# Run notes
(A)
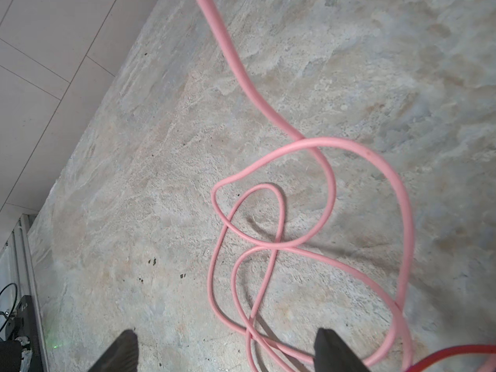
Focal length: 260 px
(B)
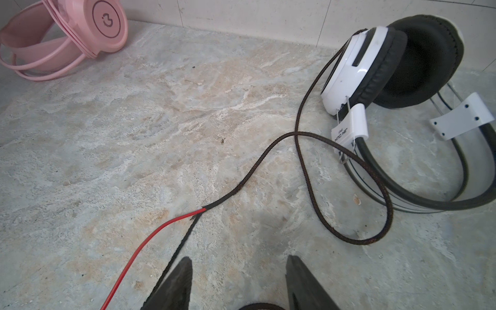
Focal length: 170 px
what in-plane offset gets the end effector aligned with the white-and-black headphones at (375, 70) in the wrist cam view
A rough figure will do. 0.14 m right, then 0.09 m up
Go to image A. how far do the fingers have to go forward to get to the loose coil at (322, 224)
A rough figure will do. 0.10 m
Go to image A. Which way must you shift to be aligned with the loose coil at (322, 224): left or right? Right
